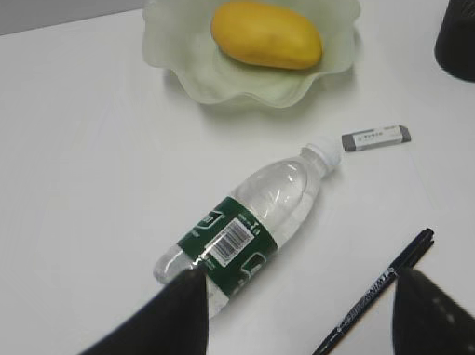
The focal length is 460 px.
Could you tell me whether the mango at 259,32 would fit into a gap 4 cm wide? no
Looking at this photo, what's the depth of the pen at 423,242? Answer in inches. 14.4 in
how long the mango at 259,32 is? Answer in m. 0.109 m
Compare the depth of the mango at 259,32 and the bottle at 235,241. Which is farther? the mango
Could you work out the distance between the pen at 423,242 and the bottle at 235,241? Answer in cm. 15.1 cm
